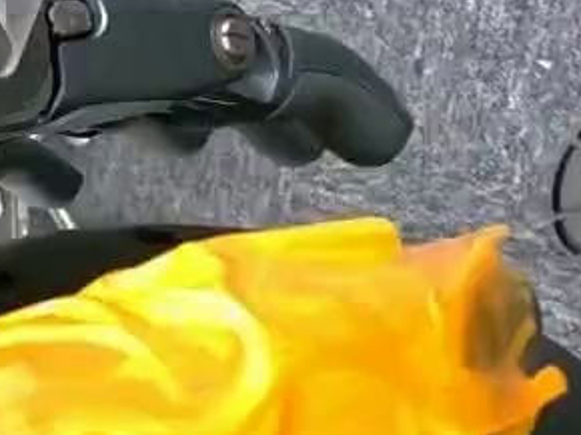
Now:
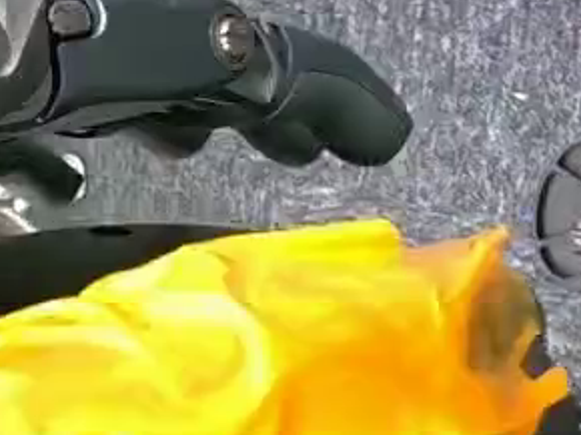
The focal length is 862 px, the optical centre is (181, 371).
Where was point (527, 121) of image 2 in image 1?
[550, 90]
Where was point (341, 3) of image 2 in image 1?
out of view
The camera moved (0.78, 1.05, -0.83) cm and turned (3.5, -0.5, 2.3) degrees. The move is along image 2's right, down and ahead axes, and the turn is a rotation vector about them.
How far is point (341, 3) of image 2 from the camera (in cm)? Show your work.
Match in image 1: out of view, so can't triangulate
Depth by eye ≈ 72.9 cm
